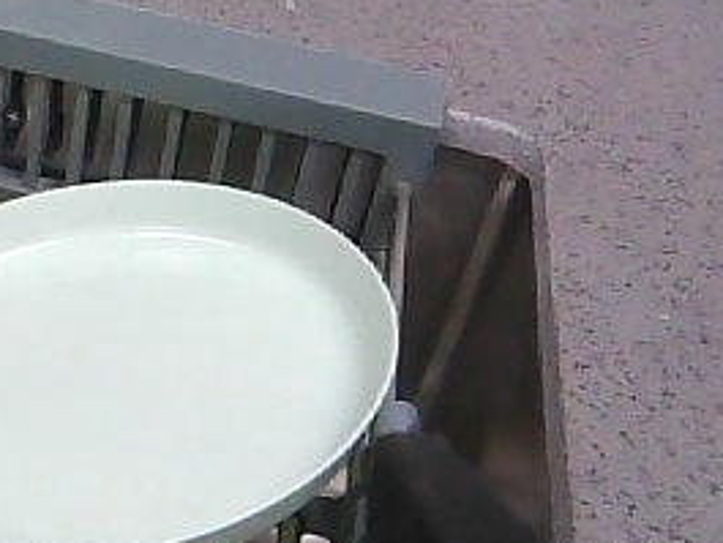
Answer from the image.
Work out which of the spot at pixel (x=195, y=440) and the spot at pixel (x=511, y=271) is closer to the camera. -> The spot at pixel (x=195, y=440)
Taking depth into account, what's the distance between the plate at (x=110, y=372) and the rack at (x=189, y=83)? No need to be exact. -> 121 mm
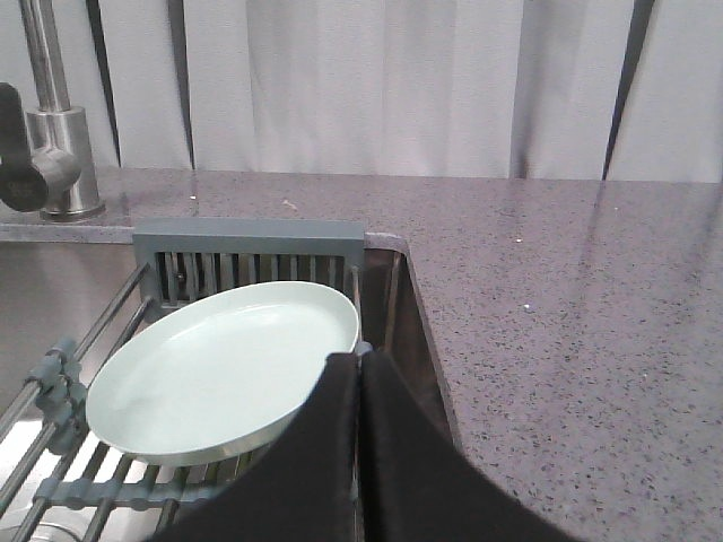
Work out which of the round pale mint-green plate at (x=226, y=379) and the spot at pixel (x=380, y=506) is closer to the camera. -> The spot at pixel (x=380, y=506)
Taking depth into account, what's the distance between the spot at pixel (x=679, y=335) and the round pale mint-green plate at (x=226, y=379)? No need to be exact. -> 290 mm
